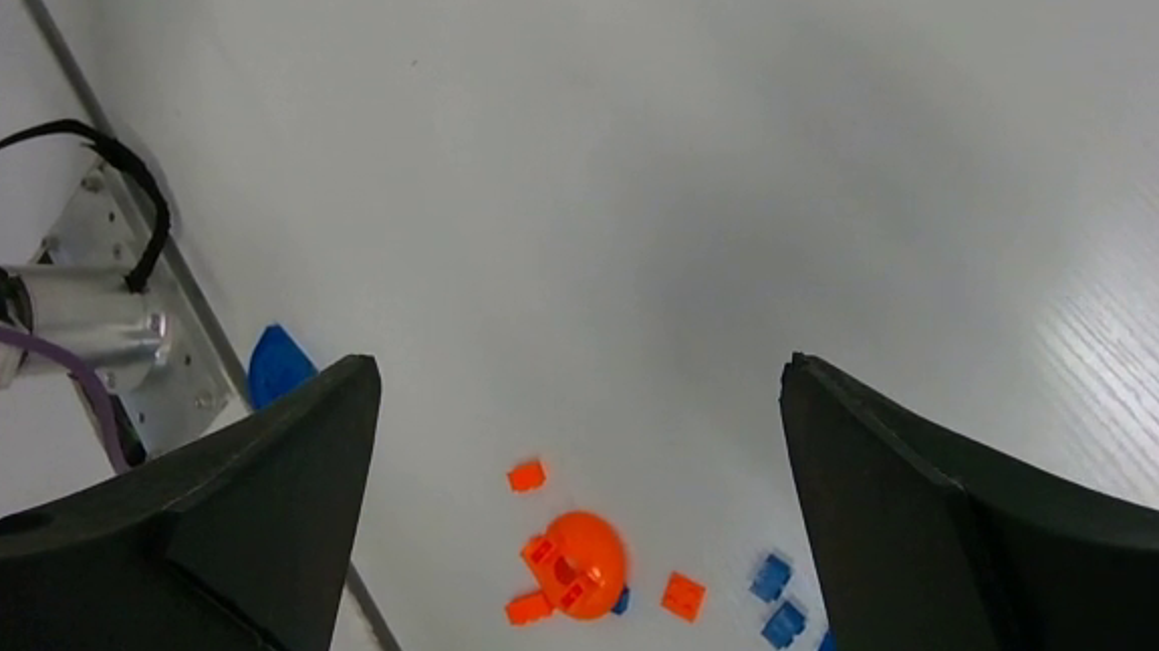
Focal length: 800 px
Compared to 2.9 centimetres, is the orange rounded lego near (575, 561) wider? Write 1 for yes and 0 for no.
1
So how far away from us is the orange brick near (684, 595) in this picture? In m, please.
0.343 metres
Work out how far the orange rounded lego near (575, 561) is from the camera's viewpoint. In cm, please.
35.4 centimetres
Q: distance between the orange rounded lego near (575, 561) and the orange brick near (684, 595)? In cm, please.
5.0 centimetres
